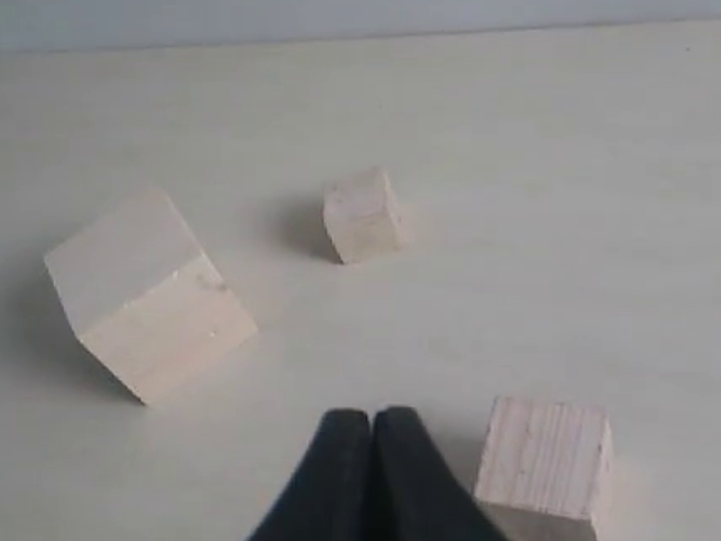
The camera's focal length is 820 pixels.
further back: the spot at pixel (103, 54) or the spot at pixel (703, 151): spot at pixel (103, 54)
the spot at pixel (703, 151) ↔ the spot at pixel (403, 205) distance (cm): 18.4
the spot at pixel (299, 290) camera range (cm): 51.8
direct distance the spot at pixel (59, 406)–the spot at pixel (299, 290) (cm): 16.5
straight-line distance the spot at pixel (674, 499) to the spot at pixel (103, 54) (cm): 63.2
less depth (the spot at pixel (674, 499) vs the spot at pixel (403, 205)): spot at pixel (674, 499)
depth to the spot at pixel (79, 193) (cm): 65.0
